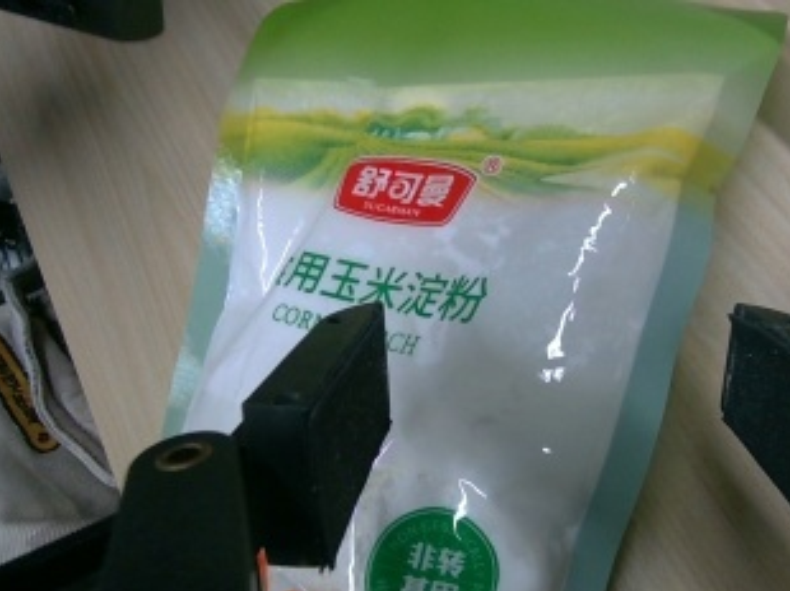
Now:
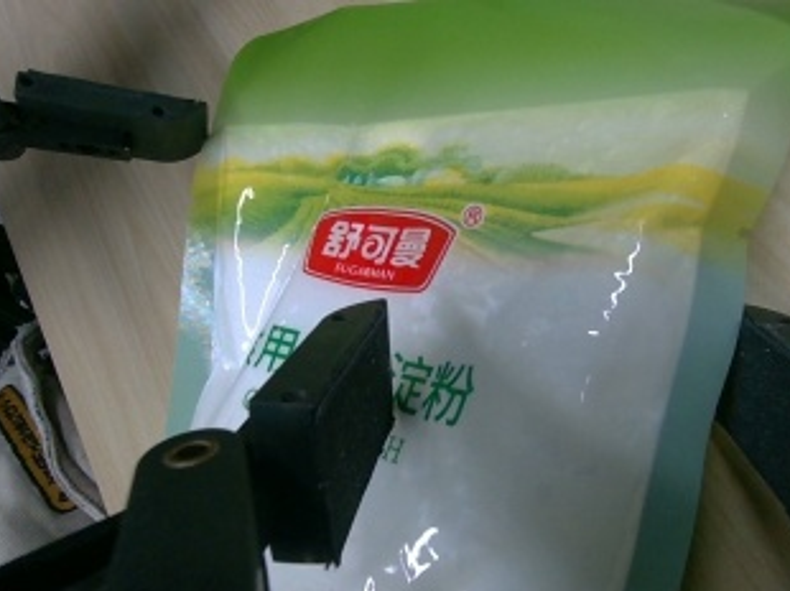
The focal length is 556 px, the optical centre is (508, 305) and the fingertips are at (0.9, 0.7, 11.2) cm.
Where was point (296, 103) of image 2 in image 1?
[329, 64]
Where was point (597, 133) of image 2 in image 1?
[600, 102]
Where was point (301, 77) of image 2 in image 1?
[335, 42]
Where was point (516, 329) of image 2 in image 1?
[526, 249]
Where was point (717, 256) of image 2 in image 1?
[692, 203]
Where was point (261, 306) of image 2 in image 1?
[290, 237]
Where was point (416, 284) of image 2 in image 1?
[439, 219]
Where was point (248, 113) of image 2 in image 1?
[278, 68]
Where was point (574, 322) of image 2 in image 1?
[577, 243]
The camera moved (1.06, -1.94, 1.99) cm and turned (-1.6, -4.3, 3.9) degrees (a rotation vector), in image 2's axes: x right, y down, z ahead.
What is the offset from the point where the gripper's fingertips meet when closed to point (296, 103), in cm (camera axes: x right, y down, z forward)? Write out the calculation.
Match in image 1: (329, 64)
Lens distortion: small
Corrected for the turn = (329, 64) rotated by (1.6, 4.3, -3.9) degrees = (356, 62)
Shift in x = 356 − 296 = 60 px
Pixels from centre = 356 − 508 = -152 px
Depth = (focal length × move right − pixels from centre × move ahead) / shift = (556 × 1.06 − (-152) × 1.99) / 60 = (589.36 − (-302.48)) / 60 = 891.84 / 60 = 14.9 cm
Right of the camera = (x − centre x) × depth / focal length = (296 − 508) × 14.9 / 556 = -5.7 cm
Down from the camera = (y − centre y) × depth / focal length = (103 − 305) × 14.9 / 556 = -5.4 cm
From the fingertips = (right, down, depth) − fingertips = (-5.7, -5.4, 14.9) − (0.9, 0.7, 11.2) = (-6.6, -6.1, 3.7) cm
Is that point where the fingertips would close? no
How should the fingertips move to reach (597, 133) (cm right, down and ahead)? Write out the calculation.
Match in image 1: (600, 102)
Lens distortion: small
Corrected for the turn = (600, 102) rotated by (1.6, 4.3, -3.9) degrees = (630, 74)
Shift in y = 74 − 133 = -59 px
Pixels from centre = 74 − 305 = -231 px
Depth = (focal length × move down − pixels from centre × move ahead) / shift = (556 × (-1.94) − (-231) × 1.99) / (-59) = (-1078.64 − (-459.69)) / (-59) = -618.95 / (-59) = 10.5 cm
Right of the camera = (x − centre x) × depth / focal length = (597 − 508) × 10.5 / 556 = 1.7 cm
Down from the camera = (y − centre y) × depth / focal length = (133 − 305) × 10.5 / 556 = -3.2 cm
From the fingertips = (right, down, depth) − fingertips = (1.7, -3.2, 10.5) − (0.9, 0.7, 11.2) = (0.8, -3.9, -0.7) cm
Is that point where the fingertips would close? no
